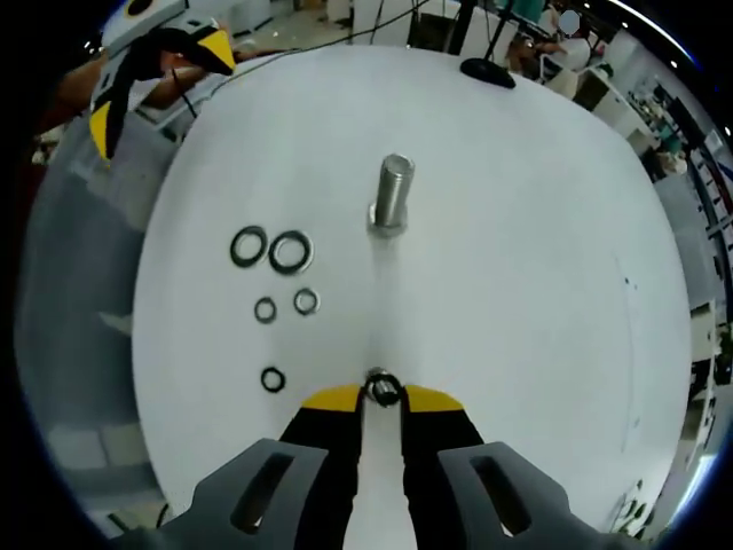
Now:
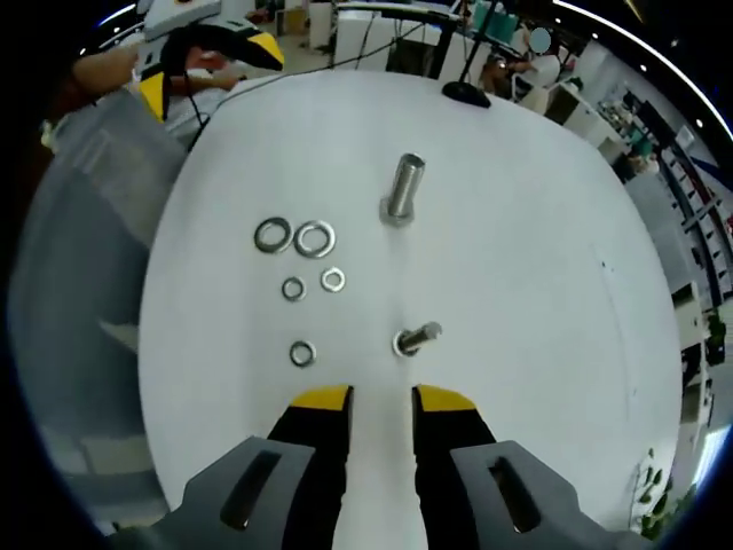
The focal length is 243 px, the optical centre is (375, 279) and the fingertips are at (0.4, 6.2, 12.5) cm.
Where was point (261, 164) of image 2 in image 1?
[245, 162]
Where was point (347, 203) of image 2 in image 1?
[331, 207]
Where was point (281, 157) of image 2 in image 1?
[265, 153]
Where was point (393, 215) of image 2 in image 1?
[381, 225]
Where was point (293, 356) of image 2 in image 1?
[265, 379]
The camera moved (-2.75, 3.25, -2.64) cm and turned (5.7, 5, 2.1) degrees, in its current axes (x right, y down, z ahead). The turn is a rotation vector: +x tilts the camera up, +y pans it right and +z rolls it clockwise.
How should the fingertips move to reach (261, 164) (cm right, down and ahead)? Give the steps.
In image 1: (245, 162)
Lens distortion: too large to triangulate
Depth ≈ 22.1 cm
Right of the camera ≈ -12.4 cm
Down from the camera ≈ -12.5 cm
From the fingertips = (right, down, depth) - fingertips = (-12.4, -12.5, 22.1) - (0.4, 6.2, 12.5) = (-12.8, -18.7, 9.6) cm
Is that point where the fingertips would close? no
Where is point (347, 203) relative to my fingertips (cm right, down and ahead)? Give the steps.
In image 1: (331, 207)
Lens distortion: small
Without the rotation = (331, 207) rotated by (-5.7, -5, -2.1) degrees = (308, 233)
Shift in x = 308 - 347 = -39 px
Pixels from centre = 308 - 375 = -67 px
Depth = (focal length × move right - pixels from centre × move ahead) / shift = (243 × (-2.75) - (-67) × (-2.64)) / (-39) = (-668.25 - 176.88) / (-39) = -845.13 / (-39) = 21.7 cm
Right of the camera ≈ -2.6 cm
Down from the camera ≈ -7.1 cm
From the fingertips = (right, down, depth) - fingertips = (-2.6, -7.1, 21.7) - (0.4, 6.2, 12.5) = (-3.0, -13.3, 9.2) cm
Is that point where the fingertips would close? no
